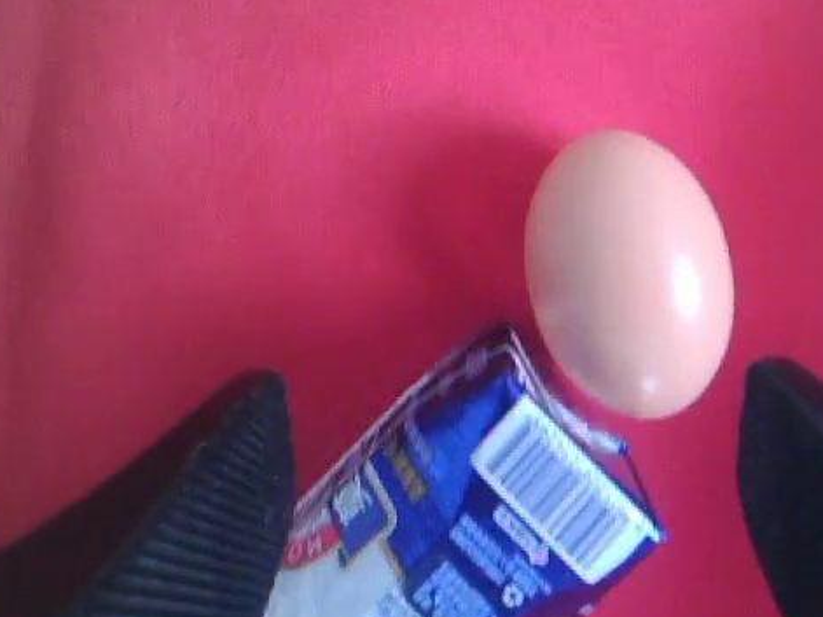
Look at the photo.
**Question:** What's the forward offset of the milk carton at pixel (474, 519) from the fingertips along the tool axis?
**Answer:** 2.2 centimeters ahead.

**Question:** Tell me which way, left or right, the TCP should go for the egg.
**Answer:** The egg? right.

**Question:** left/right distance from the fingertips to the milk carton
**Answer:** 0.7 centimeters left to line up with the milk carton.

**Question:** Determine the axial distance between the fingertips and the egg.
**Answer:** Approx. 4.2 centimeters.

